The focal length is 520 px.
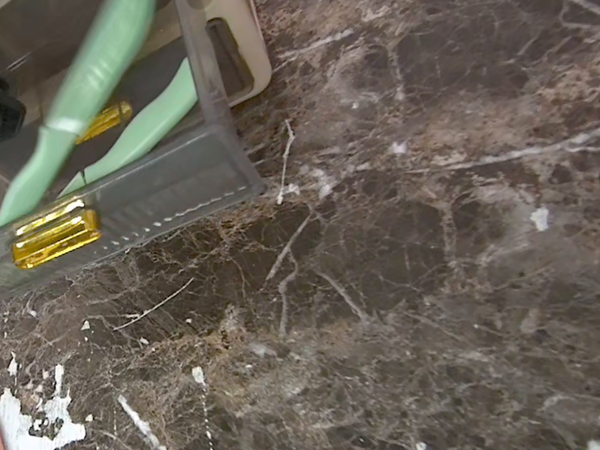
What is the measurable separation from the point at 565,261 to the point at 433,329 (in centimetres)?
6.3

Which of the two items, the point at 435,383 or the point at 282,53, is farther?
the point at 282,53

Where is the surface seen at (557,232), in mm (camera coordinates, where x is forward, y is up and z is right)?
(311, -6, 115)

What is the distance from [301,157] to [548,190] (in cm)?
12.5

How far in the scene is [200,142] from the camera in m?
0.204

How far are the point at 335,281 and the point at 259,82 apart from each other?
133 millimetres

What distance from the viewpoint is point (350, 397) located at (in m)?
0.299

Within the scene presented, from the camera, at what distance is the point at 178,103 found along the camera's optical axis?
276 millimetres

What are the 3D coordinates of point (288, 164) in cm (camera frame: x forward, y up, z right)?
(35.9, 3.5, -1.1)

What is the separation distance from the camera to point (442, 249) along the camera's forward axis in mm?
319

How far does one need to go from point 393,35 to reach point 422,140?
0.236 ft

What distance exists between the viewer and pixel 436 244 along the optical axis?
1.051ft

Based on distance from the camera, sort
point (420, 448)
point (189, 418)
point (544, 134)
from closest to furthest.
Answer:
point (420, 448)
point (189, 418)
point (544, 134)

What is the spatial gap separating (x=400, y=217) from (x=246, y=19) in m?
0.137

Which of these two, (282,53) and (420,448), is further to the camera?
(282,53)

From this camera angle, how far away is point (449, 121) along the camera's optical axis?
0.345m

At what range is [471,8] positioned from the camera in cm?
36.8

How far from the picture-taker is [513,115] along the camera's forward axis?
339mm

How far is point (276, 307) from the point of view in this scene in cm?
32.5

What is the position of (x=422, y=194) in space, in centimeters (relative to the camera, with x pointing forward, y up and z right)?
(33.3, 1.4, 6.1)

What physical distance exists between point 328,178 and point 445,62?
87mm

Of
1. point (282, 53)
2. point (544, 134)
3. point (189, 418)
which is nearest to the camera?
point (189, 418)

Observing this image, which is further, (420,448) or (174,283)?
(174,283)
